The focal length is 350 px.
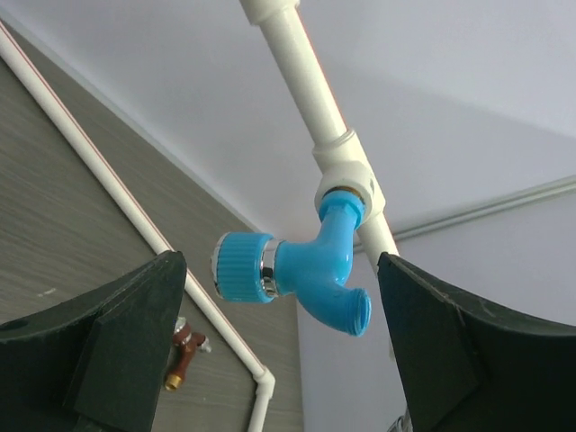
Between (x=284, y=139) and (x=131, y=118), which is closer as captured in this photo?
(x=131, y=118)

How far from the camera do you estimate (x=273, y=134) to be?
71.0 centimetres

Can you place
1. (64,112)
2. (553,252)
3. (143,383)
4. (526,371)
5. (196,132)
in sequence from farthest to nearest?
1. (553,252)
2. (196,132)
3. (64,112)
4. (143,383)
5. (526,371)

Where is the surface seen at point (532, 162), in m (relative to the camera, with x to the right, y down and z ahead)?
(0.569, -0.130, 0.817)

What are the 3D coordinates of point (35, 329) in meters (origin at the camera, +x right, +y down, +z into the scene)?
(-0.051, 0.022, 0.070)

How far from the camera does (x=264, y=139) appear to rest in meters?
0.719

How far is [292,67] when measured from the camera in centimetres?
22.0

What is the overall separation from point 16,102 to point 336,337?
856mm

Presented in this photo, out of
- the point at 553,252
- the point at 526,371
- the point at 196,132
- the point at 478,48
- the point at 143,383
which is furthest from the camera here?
the point at 553,252

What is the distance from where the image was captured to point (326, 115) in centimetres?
23.2

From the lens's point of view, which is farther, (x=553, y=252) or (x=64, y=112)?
(x=553, y=252)

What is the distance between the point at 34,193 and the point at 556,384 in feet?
1.719

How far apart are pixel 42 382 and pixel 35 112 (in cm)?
53.0

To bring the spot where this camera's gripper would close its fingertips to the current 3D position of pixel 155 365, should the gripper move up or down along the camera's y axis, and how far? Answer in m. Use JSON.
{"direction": "down", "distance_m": 0.031}

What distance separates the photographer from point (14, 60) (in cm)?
44.6

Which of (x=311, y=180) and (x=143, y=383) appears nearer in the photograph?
(x=143, y=383)

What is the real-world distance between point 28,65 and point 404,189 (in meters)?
0.764

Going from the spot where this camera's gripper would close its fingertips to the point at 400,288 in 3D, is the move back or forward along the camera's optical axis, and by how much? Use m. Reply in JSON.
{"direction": "back", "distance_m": 0.028}

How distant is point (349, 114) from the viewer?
0.679 metres

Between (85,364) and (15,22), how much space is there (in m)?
0.618

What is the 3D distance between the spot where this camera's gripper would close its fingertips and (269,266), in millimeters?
27

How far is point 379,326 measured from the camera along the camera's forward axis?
930 mm

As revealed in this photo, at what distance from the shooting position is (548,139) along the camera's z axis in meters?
0.757

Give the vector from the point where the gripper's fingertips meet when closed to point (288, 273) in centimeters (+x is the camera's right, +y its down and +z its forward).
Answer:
(0.3, 0.9, 2.3)

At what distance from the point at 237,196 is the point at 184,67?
0.343 meters

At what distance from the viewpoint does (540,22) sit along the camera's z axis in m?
0.550

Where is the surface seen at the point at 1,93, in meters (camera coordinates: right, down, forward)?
(-0.359, -0.156, 0.436)
